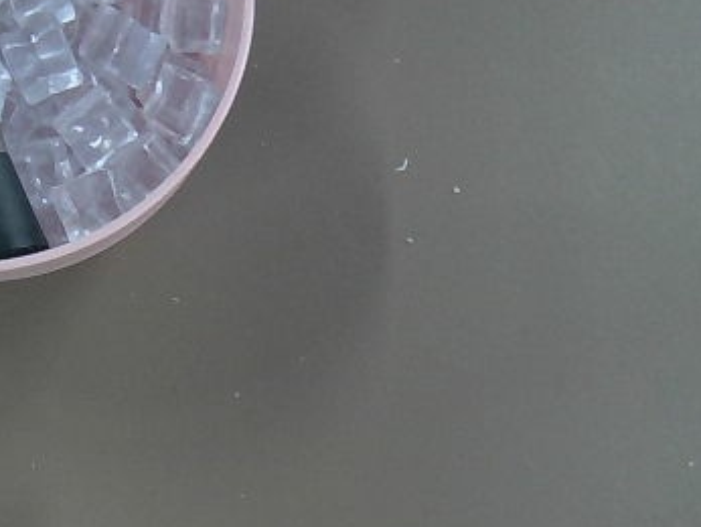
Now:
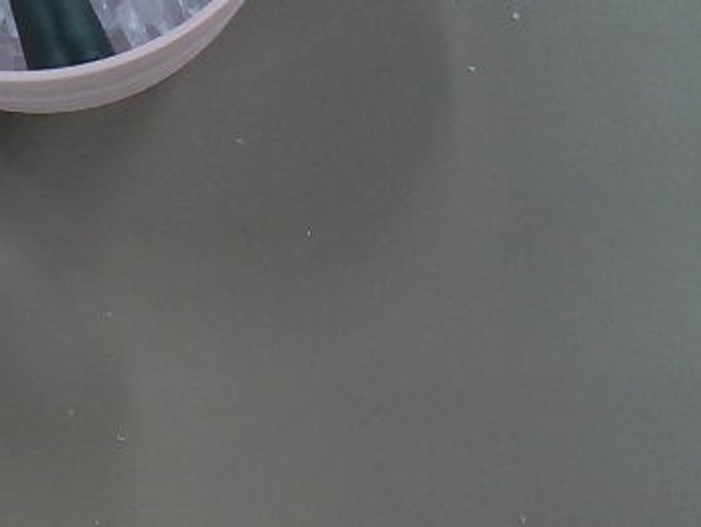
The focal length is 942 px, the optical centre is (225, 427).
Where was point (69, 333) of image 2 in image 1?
out of view
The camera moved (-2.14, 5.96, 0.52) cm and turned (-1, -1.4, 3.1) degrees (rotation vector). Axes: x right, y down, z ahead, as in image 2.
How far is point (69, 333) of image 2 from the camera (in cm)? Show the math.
Match in image 1: out of view, so can't triangulate
Depth: about 38.9 cm
